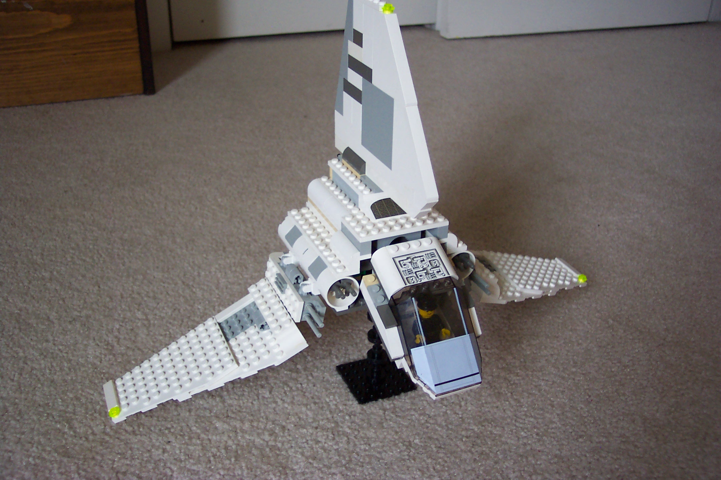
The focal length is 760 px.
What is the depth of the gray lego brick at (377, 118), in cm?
49.5
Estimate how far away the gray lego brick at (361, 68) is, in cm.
50.1
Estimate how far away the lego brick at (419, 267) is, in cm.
48.4
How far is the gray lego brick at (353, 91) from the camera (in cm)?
52.2
